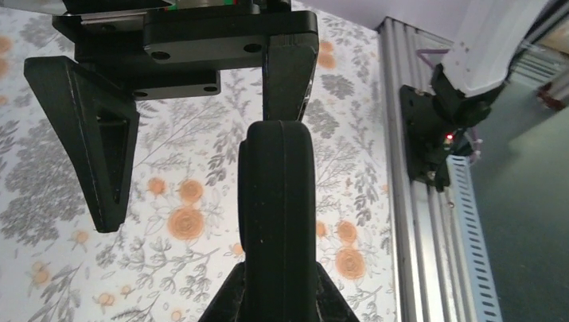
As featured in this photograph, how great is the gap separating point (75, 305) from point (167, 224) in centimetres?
11.2

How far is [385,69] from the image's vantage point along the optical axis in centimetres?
66.5

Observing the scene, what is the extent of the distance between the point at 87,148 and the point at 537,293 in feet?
1.951

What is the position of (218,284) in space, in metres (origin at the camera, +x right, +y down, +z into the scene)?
(-0.070, 0.130, 0.361)

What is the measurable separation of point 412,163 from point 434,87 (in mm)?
117

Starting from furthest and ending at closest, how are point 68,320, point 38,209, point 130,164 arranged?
point 38,209 > point 68,320 > point 130,164

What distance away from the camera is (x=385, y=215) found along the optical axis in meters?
0.483

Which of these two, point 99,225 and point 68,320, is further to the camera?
point 68,320

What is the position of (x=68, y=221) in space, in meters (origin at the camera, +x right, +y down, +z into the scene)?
(-0.221, 0.062, 0.341)

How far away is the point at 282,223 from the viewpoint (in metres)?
0.063

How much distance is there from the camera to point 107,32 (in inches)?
5.74

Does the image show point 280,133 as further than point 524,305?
No

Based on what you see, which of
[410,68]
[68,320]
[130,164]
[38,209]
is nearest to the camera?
[130,164]

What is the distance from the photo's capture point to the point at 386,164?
1.751 feet

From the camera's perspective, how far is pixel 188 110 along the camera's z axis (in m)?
0.461

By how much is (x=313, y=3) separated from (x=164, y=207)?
1.856 feet

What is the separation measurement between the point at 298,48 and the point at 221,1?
1.47 inches

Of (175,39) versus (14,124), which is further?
(14,124)

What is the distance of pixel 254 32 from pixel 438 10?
749 millimetres

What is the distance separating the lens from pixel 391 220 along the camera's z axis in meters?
0.482

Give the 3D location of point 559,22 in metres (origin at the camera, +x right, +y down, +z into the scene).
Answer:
(0.492, -0.249, 0.631)

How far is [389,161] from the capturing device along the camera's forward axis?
0.539 m

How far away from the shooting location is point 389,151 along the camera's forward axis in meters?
0.552
